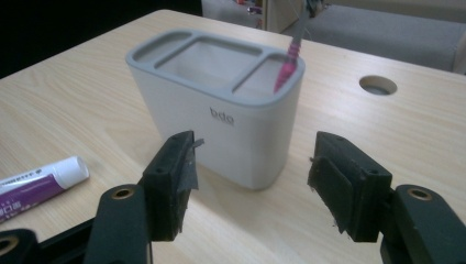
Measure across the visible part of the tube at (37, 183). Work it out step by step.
Physical span: about 3.1 cm
Endpoints: (31, 171), (45, 199)
Span in pixels = sqrt((45 - 31)^2 + (199 - 171)^2) = 31 px
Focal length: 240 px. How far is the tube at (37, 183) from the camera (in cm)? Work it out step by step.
Depth = focal length * physical span / span in pixels = 240 * 3.1 / 31 = 24.0 cm
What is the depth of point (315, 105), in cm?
32.1
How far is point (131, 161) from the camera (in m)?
0.274
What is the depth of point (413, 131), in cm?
27.8
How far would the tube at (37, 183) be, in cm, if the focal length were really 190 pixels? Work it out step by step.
Depth = focal length * physical span / span in pixels = 190 * 3.1 / 31 = 19.0 cm
